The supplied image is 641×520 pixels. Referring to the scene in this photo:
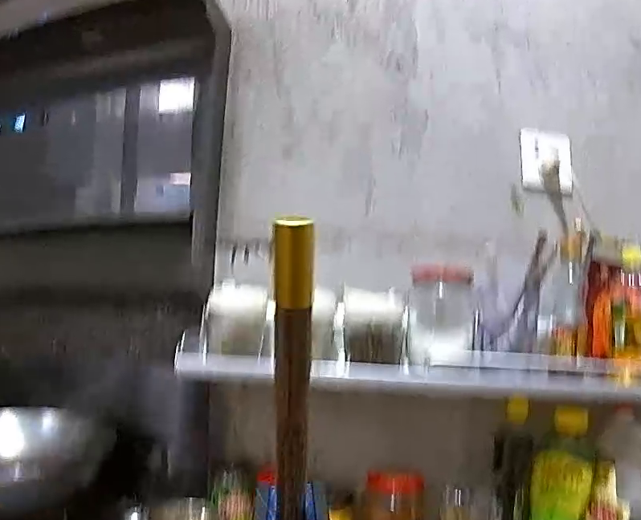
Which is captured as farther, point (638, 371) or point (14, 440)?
point (14, 440)

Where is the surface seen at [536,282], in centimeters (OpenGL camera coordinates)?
(28.6, -1.8, -61.8)

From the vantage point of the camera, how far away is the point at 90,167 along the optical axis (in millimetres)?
738

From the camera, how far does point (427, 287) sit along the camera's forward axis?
2.089 ft

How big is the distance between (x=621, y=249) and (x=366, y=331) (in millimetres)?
402

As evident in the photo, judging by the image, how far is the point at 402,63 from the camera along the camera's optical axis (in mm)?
767

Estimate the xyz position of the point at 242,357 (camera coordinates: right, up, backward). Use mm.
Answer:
(-104, -129, -646)

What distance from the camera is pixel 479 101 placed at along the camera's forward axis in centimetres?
74.9

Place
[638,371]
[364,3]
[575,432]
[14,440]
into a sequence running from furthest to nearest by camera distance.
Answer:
[364,3]
[14,440]
[575,432]
[638,371]

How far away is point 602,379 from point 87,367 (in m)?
0.802

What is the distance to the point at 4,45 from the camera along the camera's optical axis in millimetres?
682

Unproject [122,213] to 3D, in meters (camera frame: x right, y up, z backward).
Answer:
(-0.302, 0.083, -0.727)

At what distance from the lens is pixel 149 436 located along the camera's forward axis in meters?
0.740

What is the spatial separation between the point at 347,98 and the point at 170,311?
1.451 ft

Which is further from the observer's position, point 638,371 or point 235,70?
point 235,70

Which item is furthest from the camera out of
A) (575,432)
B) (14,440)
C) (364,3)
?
(364,3)

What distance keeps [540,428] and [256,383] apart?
0.440 m

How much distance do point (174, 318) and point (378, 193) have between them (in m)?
0.372

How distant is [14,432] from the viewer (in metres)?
0.692

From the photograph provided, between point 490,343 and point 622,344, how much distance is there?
0.198 metres

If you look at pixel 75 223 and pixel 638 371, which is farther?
pixel 75 223

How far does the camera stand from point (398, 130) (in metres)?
0.757

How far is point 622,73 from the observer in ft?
2.400
